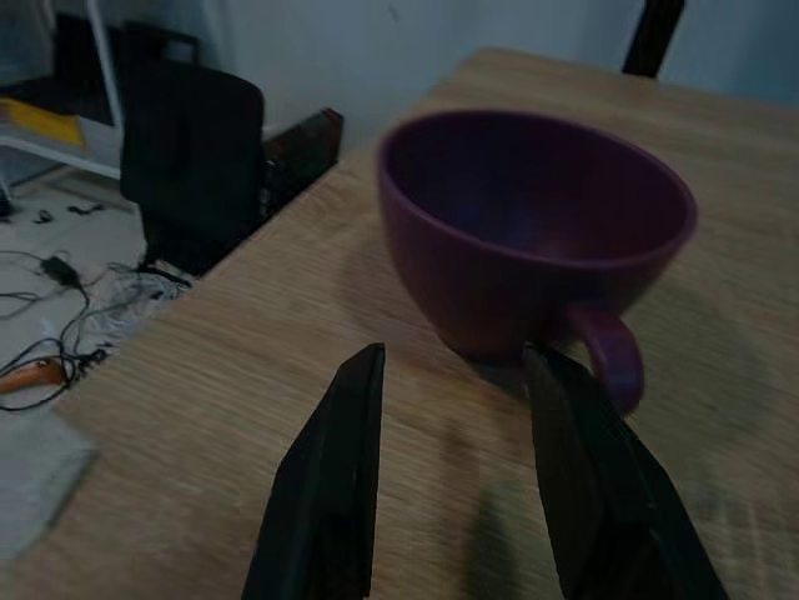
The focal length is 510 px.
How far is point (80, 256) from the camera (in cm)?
131.4
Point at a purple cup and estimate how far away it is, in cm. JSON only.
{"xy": [531, 224], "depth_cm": 19.6}
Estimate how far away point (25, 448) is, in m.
0.123
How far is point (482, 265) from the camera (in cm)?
12.1
